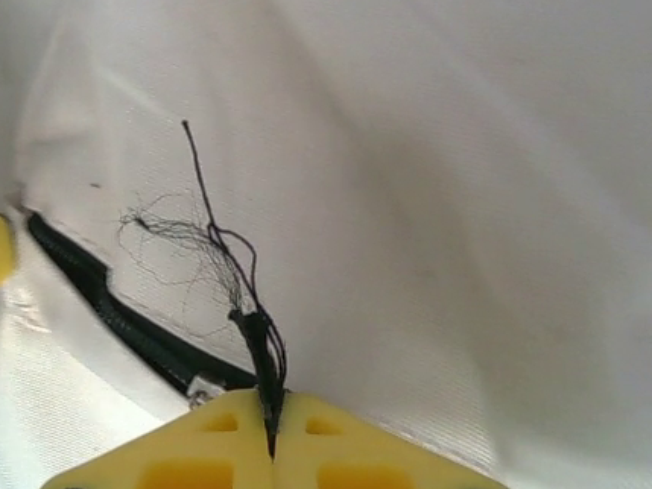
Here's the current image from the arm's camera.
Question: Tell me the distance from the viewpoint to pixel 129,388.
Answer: Approx. 16.2 cm.

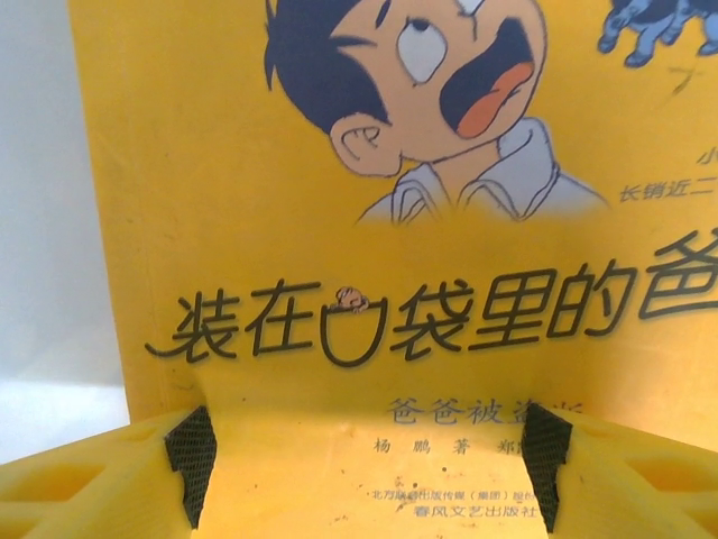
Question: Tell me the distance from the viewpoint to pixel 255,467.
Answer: Approx. 9.8 cm.

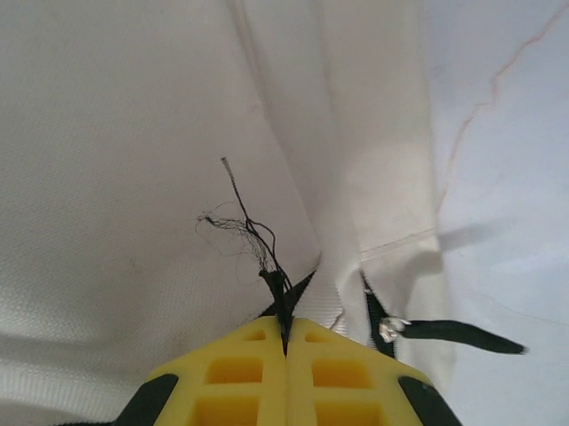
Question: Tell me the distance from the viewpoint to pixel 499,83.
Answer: Approx. 17.1 cm.

